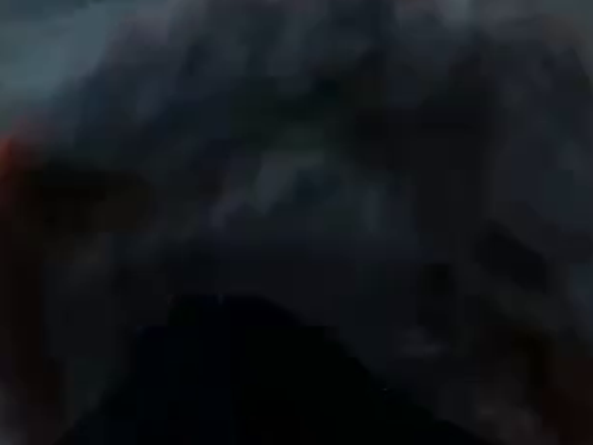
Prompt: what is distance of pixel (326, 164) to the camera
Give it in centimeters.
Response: It's roughly 12.7 cm from the lens.

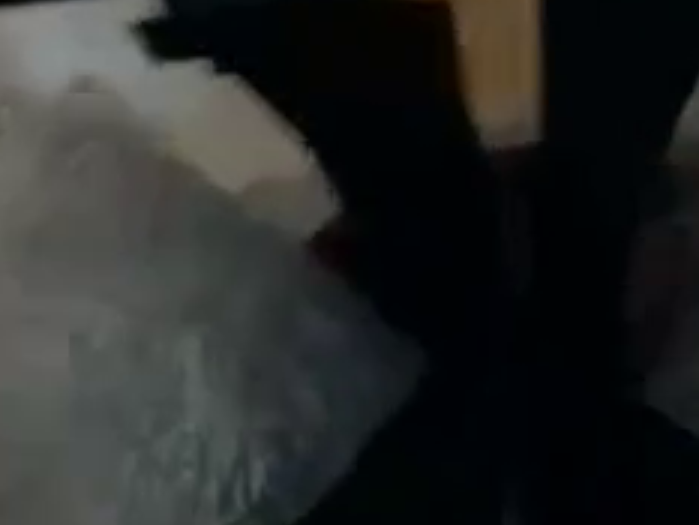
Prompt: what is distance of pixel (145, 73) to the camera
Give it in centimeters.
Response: It's roughly 39.8 cm from the lens.

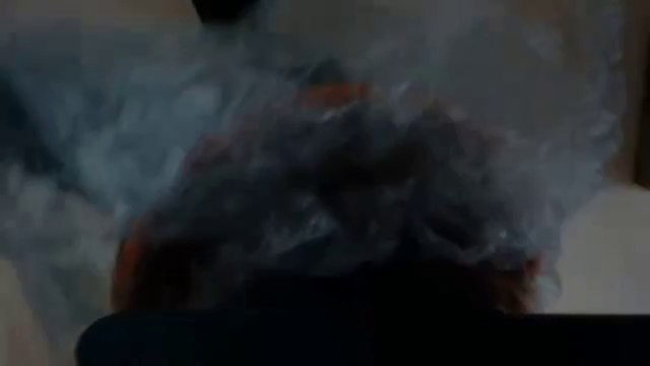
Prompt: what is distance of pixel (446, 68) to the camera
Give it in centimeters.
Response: It's roughly 16.7 cm from the lens.

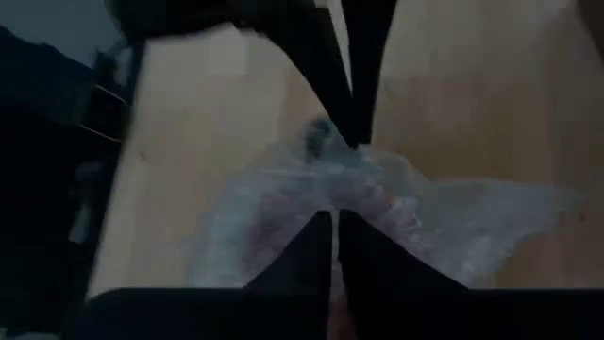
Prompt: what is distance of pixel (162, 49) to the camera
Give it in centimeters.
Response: It's roughly 34.5 cm from the lens.

